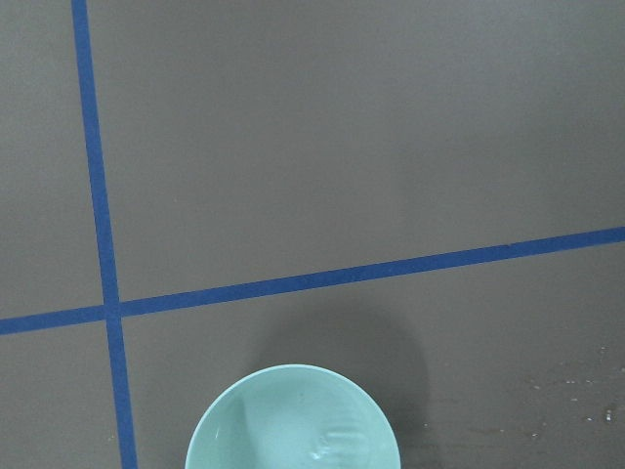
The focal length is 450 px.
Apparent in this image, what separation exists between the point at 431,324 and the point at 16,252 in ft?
0.974

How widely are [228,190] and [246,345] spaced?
111 mm

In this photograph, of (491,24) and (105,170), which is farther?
(491,24)

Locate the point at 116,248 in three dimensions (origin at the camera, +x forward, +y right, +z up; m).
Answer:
(0.320, -0.138, -0.009)

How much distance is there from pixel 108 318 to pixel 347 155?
20.3 centimetres

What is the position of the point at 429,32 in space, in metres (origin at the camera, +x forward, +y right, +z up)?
(0.342, 0.088, 0.154)

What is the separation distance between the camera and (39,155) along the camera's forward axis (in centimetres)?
32.2

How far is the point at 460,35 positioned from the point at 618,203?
17.3 cm

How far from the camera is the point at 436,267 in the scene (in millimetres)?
328

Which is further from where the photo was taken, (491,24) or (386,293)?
(491,24)

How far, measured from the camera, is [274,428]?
1.018 ft

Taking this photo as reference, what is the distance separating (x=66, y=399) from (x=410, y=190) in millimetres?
282

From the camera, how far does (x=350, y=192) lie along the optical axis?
0.329 m

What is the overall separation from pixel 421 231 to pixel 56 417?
28.5 centimetres

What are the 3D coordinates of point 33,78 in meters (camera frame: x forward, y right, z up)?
(0.327, -0.202, 0.114)

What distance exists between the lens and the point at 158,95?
0.330 meters

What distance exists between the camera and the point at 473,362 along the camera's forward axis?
0.324 m

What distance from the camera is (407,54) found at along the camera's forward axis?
0.340m

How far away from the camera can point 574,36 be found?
1.136 feet

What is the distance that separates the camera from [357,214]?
0.328m

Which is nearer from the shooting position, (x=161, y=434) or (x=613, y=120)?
(x=161, y=434)
